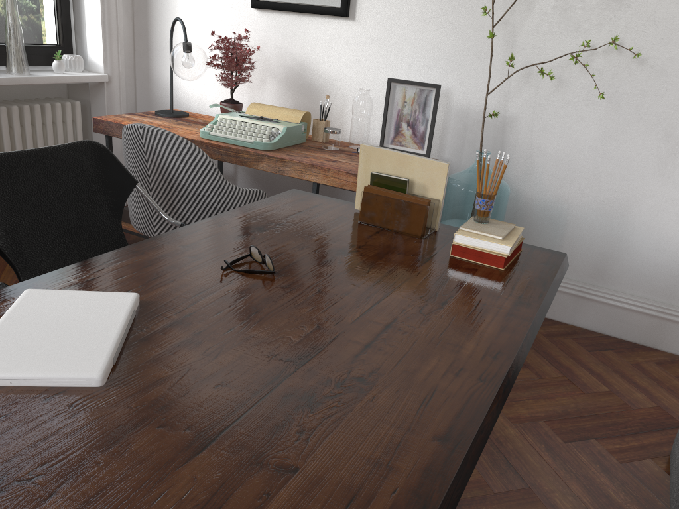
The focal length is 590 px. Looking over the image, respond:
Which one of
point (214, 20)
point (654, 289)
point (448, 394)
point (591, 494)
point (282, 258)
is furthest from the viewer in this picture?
point (214, 20)

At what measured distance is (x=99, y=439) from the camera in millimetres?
845

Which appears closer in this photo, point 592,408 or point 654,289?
point 592,408

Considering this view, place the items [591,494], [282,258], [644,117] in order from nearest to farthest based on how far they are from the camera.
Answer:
1. [282,258]
2. [591,494]
3. [644,117]

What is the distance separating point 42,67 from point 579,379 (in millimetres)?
3584

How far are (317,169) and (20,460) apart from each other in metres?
2.03

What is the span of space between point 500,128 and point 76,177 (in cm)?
203

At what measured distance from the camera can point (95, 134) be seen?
4.00m

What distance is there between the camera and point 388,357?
113 centimetres

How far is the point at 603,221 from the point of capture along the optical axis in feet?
9.55

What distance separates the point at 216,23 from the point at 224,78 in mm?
535

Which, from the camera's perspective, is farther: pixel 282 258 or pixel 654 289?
pixel 654 289

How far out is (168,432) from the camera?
2.86 feet

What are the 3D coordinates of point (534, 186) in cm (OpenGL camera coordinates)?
(100, 41, -302)

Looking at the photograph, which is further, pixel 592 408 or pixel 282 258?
pixel 592 408

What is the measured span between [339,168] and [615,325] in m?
1.65

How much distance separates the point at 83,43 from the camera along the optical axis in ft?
12.6

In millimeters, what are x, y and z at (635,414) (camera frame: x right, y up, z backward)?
(1199, -597, -2381)

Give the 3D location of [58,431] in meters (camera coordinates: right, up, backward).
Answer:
(-0.41, -0.24, -0.85)

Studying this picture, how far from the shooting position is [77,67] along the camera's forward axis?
3.75m

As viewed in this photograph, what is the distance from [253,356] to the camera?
42.9 inches

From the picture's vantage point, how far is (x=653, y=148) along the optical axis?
8.91 ft

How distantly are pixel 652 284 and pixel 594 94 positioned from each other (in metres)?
0.97
